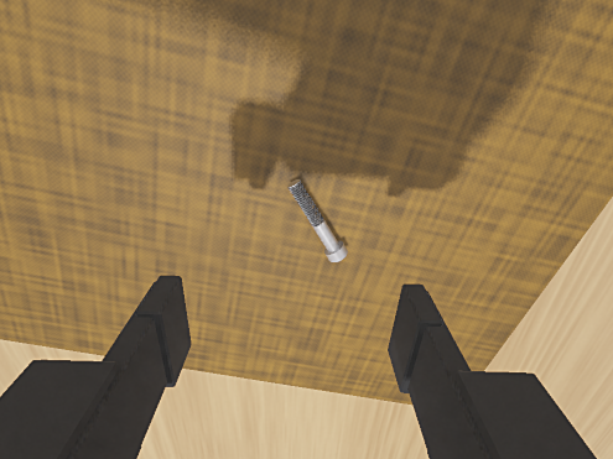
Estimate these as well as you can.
Would you say the point at (455, 64) lies more than 6 cm from where the camera is? Yep.
whats closer to the camera the point at (157, 48) or the point at (509, 250) The point at (157, 48).
Using depth, how far is the point at (481, 61) from the point at (339, 240)? Roughly 11.2 cm.
Tell me the distance from the viewpoint to the bolt seen at (318, 223). Roughly 18.0 cm.
The point at (4, 144) from the bolt seen at (318, 223), distance? Roughly 16.8 cm.
The point at (481, 61) is it farther from camera than the point at (339, 240)? Nope.
Would you say the point at (479, 219) lies more than 8 cm from where the camera is? Yep.
